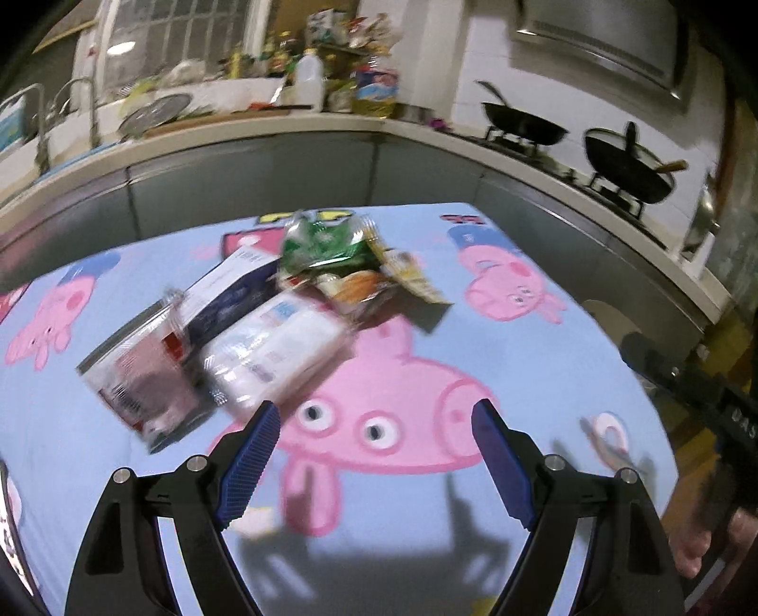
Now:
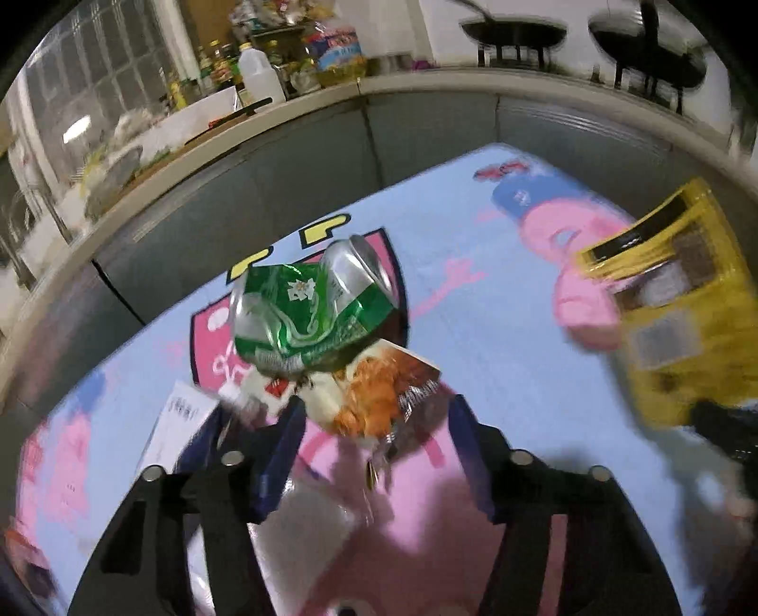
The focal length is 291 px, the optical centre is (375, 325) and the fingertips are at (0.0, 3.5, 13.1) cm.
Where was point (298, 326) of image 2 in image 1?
[319, 250]
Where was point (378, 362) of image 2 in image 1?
[363, 275]
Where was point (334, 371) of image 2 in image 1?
[337, 274]
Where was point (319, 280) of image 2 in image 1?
[336, 233]
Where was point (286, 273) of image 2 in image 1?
[316, 225]
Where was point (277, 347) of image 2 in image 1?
[310, 252]
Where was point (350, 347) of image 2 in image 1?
[347, 267]
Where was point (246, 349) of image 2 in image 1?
[290, 249]
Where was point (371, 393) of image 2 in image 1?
[357, 285]
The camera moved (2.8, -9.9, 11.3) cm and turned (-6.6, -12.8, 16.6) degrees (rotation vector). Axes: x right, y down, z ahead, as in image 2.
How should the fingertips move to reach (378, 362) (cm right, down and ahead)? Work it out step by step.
Match in image 1: (363, 275)
Lens distortion: small
With the camera's turn undone = (363, 275) rotated by (6.6, 12.8, -16.6) degrees = (409, 235)
Parallax in y = 235 − 362 = -127 px
Pixels from centre = 235 − 325 = -90 px
Depth = (focal length × move down − pixels from centre × move ahead) / parallax = (291 × (-9.9) − (-90) × 11.3) / (-127) = (-2880.9 − (-1017)) / (-127) = -1863.9 / (-127) = 14.7 cm
Right of the camera = (x − centre x) × depth / focal length = (378 − 375) × 14.7 / 291 = 0.2 cm
Down from the camera = (y − centre y) × depth / focal length = (362 − 325) × 14.7 / 291 = 1.9 cm
Offset = (right, down, depth) − fingertips = (0.2, 1.9, 14.7) − (0.0, 3.5, 13.1) = (0.2, -1.6, 1.6) cm
Would closing now pinch that exact spot? no
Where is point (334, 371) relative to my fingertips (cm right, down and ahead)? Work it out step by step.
Match in image 1: (337, 274)
Lens distortion: small
With the camera's turn undone = (337, 274) rotated by (6.6, 12.8, -16.6) degrees = (383, 244)
Parallax in y = 244 − 371 = -127 px
Pixels from centre = 244 − 325 = -81 px
Depth = (focal length × move down − pixels from centre × move ahead) / parallax = (291 × (-9.9) − (-81) × 11.3) / (-127) = (-2880.9 − (-915.3)) / (-127) = -1965.6 / (-127) = 15.5 cm
Right of the camera = (x − centre x) × depth / focal length = (334 − 375) × 15.5 / 291 = -2.2 cm
Down from the camera = (y − centre y) × depth / focal length = (371 − 325) × 15.5 / 291 = 2.5 cm
Offset = (right, down, depth) − fingertips = (-2.2, 2.5, 15.5) − (0.0, 3.5, 13.1) = (-2.2, -1.0, 2.4) cm
Would closing now pinch that exact spot? no
